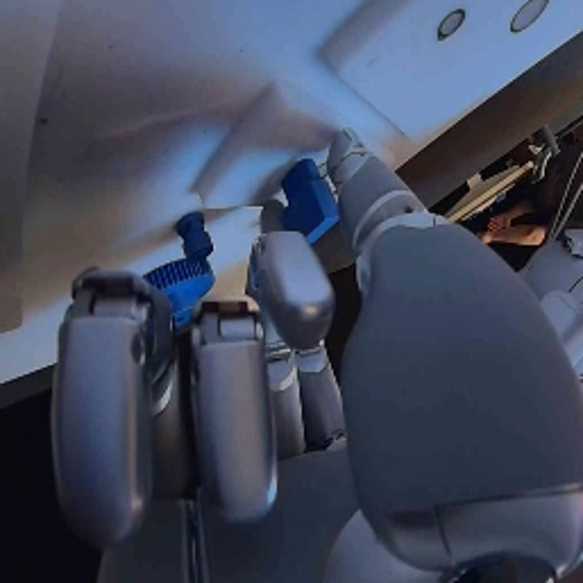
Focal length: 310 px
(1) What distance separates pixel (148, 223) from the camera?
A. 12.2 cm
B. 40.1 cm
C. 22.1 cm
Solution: A. 12.2 cm
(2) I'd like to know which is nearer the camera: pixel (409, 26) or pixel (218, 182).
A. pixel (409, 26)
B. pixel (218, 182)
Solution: A. pixel (409, 26)
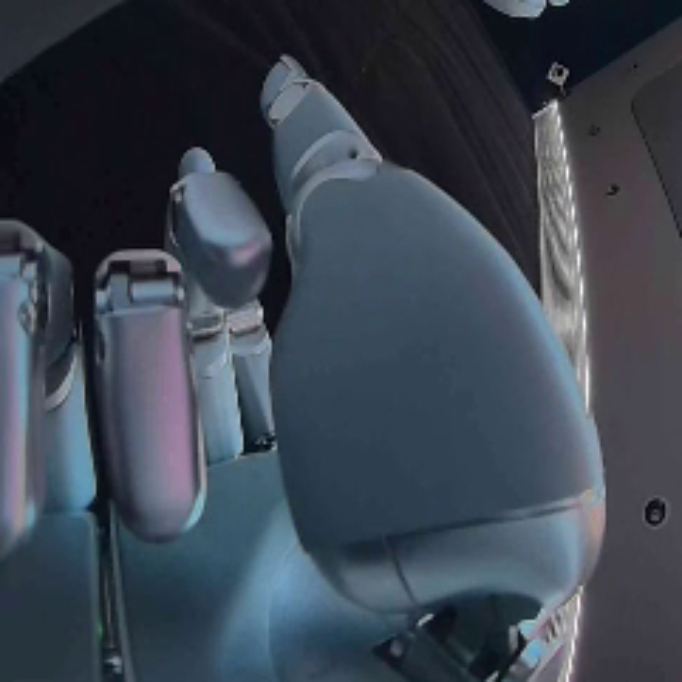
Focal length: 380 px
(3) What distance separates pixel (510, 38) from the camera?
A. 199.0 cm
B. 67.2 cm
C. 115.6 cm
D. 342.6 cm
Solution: A. 199.0 cm
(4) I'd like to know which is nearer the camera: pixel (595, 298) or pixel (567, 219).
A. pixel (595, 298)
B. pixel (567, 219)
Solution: A. pixel (595, 298)
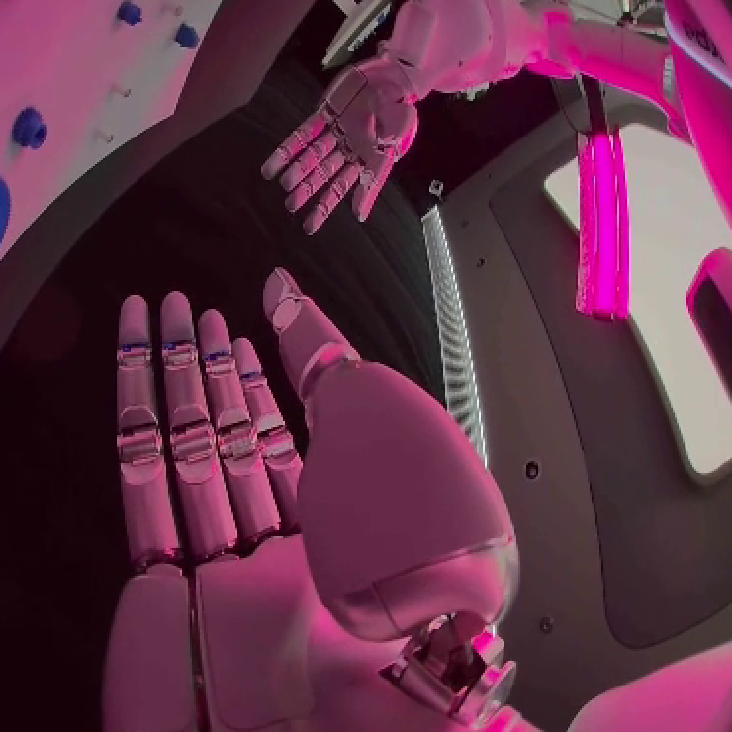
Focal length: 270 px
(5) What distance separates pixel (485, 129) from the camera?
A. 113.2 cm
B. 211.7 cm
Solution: B. 211.7 cm
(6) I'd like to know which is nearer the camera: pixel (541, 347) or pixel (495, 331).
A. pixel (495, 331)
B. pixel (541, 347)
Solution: B. pixel (541, 347)
